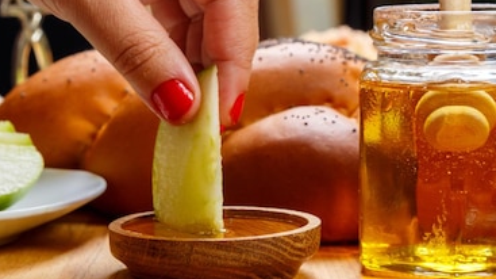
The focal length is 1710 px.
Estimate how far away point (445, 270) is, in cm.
70.9
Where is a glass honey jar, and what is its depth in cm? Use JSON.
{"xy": [457, 142], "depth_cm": 70.3}
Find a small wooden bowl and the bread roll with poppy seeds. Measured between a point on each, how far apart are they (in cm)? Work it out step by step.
Small wooden bowl: pixel (220, 255), depth ≈ 69.4 cm
Bread roll with poppy seeds: pixel (254, 151), depth ≈ 80.6 cm
Gap in the image plane ≈ 4.4 cm
Depth gap = 80.6 − 69.4 = 11.2 cm
Total distance = √(gap in the image plane² + depth gap²) = √(4.4² + 11.2²) = 12.0 cm
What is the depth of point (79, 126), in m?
0.901
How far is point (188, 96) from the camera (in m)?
0.702
